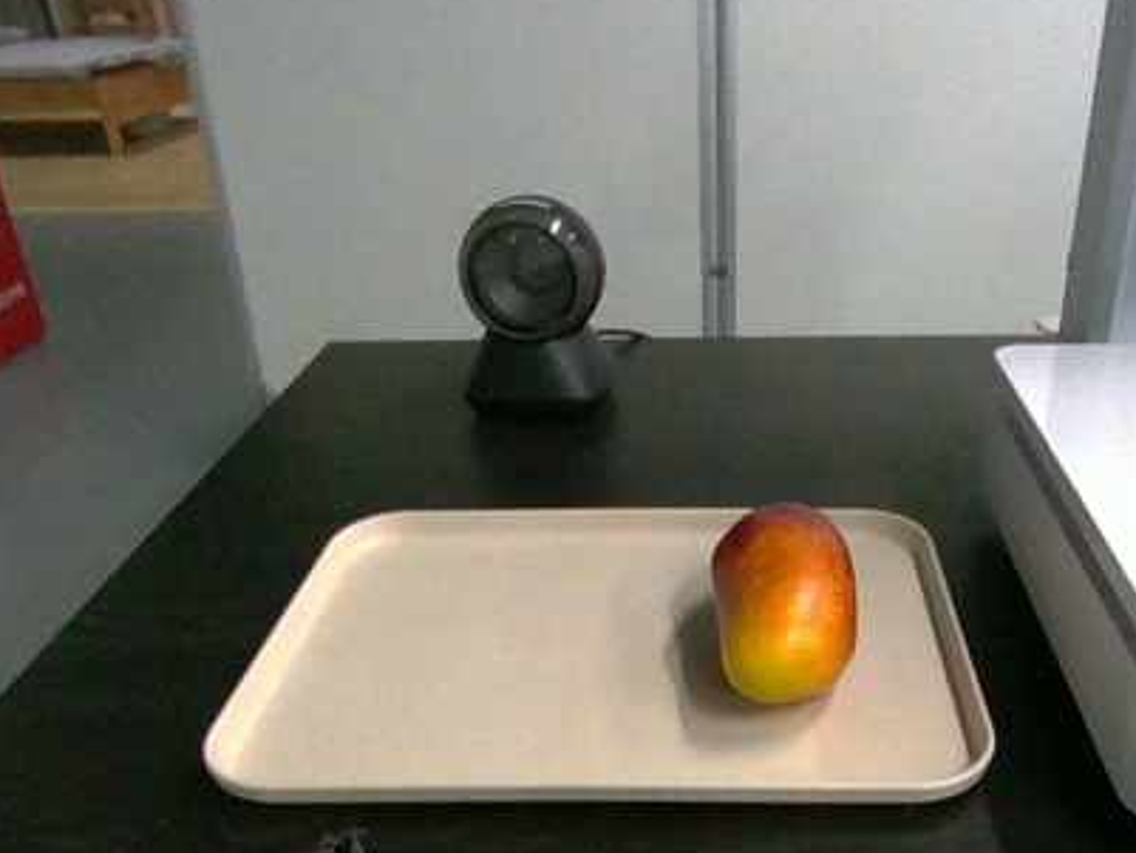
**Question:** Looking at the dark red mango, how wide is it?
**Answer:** 58 millimeters

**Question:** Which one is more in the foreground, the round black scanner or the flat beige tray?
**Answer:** The flat beige tray

